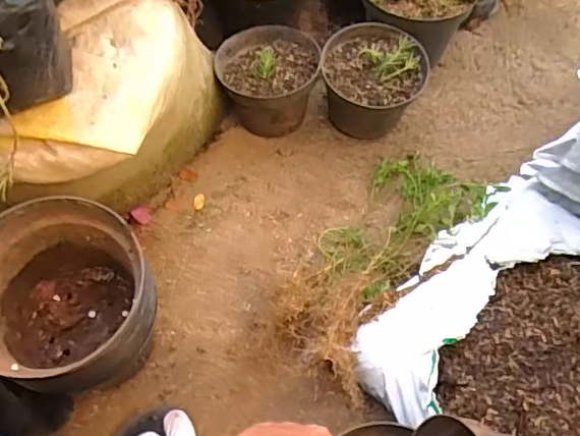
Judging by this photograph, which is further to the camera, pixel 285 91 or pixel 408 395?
pixel 285 91

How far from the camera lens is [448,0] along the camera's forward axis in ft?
2.757

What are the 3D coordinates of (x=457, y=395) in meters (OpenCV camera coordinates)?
(0.177, 0.188, 0.615)

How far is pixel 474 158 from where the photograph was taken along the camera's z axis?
859 mm

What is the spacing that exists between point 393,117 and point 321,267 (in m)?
0.246

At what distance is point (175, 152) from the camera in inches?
29.09

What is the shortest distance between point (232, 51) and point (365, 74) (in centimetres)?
19.3

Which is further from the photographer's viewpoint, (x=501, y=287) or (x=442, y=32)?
(x=442, y=32)

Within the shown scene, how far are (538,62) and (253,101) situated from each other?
0.490 metres

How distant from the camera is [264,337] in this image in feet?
2.333

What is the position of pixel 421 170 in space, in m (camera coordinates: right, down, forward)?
(0.187, -0.067, 0.824)

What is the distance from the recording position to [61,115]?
0.599 m

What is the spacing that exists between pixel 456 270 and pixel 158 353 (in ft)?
1.249

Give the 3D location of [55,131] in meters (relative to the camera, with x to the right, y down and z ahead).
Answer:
(-0.238, -0.087, 0.591)

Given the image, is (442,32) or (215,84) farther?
(442,32)

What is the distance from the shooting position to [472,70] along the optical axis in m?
0.937

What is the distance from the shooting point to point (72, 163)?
23.74 inches

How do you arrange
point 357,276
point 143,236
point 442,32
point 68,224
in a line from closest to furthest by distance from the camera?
point 68,224, point 357,276, point 143,236, point 442,32

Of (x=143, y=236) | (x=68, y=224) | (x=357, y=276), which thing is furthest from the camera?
(x=143, y=236)

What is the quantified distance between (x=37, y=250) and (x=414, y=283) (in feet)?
1.419

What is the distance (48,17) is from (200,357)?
41.6 cm

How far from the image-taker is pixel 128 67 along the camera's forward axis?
0.637 m

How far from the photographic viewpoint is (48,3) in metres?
0.535
